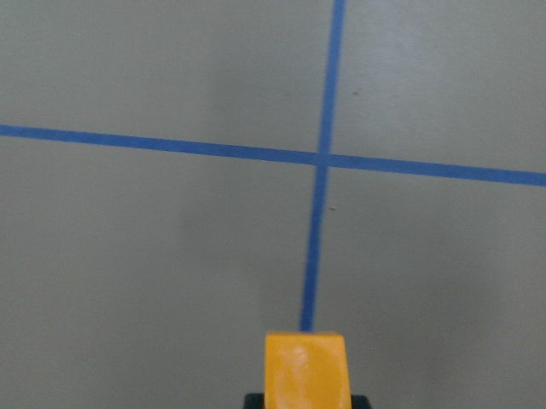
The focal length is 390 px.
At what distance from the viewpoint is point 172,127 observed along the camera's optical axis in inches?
12.98

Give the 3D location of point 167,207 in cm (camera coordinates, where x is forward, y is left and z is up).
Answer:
(31.8, 8.6, -0.3)

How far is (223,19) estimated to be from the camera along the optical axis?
342 millimetres

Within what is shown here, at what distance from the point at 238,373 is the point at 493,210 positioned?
22.2 cm

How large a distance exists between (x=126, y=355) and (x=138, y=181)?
0.137 meters

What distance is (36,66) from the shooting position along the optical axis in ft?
1.165

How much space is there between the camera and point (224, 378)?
289 millimetres

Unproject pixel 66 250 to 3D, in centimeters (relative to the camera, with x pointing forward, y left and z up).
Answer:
(32.1, 16.9, -3.8)

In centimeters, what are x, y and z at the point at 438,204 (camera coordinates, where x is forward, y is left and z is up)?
(29.4, -12.2, -0.1)

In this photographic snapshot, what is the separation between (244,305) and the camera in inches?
11.69

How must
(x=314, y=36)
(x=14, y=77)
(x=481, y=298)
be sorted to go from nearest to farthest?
(x=481, y=298), (x=314, y=36), (x=14, y=77)

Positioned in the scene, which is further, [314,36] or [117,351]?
[314,36]

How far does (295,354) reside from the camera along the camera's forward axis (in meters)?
0.154

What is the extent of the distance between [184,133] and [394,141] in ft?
0.555

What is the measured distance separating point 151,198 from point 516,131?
28.8 centimetres

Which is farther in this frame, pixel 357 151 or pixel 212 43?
pixel 212 43

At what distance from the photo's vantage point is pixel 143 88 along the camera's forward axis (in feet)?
1.112

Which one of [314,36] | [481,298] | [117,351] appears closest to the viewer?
[481,298]

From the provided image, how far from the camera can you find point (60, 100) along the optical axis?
1.136 feet

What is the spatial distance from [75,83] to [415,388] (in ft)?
1.206

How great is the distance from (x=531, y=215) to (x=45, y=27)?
43.8cm

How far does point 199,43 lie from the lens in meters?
0.340
